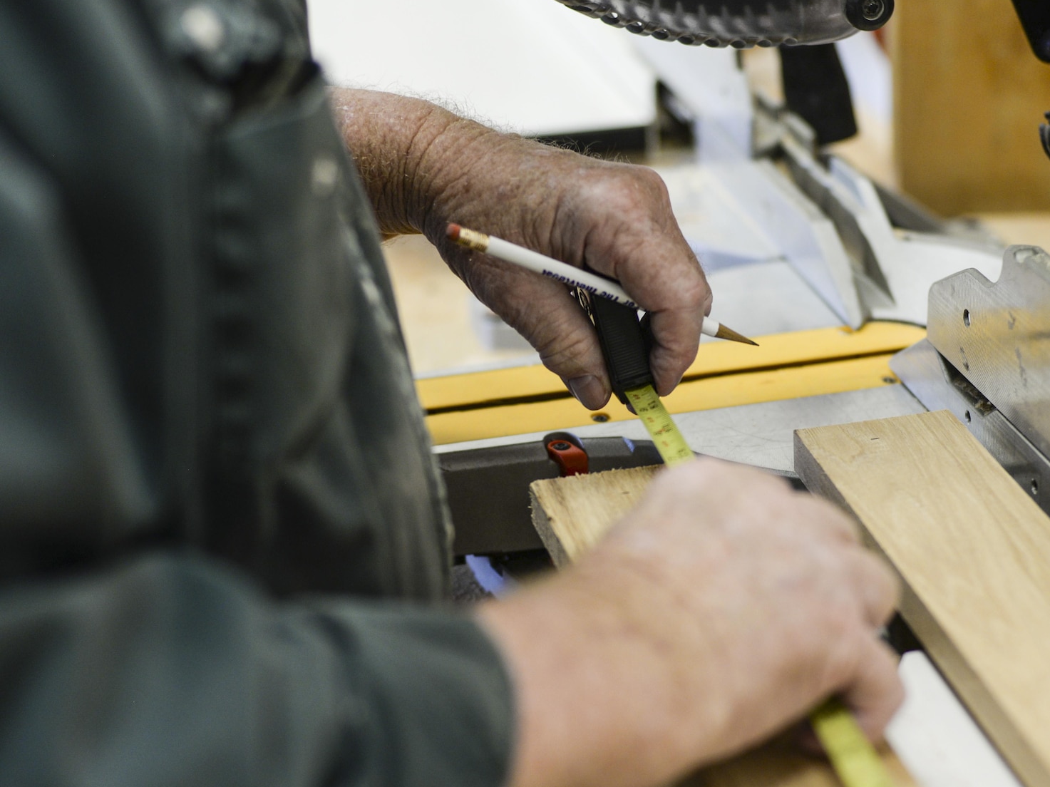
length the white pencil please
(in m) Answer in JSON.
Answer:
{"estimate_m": 0.179}
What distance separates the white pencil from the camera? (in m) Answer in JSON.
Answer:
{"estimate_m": 1.107}
